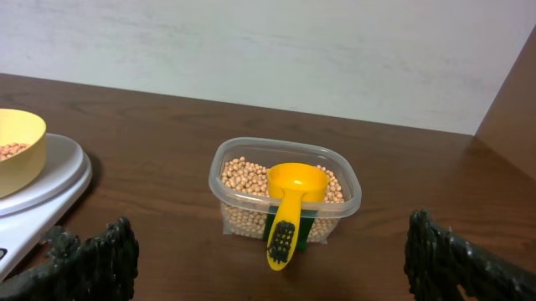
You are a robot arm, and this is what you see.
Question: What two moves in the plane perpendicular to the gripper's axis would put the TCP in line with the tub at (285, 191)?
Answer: Move the gripper 1.8 centimetres to the right and 7.4 centimetres down.

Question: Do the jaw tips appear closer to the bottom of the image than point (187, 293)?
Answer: No.

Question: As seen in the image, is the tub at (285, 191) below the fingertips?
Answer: No.

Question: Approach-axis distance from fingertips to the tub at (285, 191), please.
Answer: Close to 14.8 centimetres.

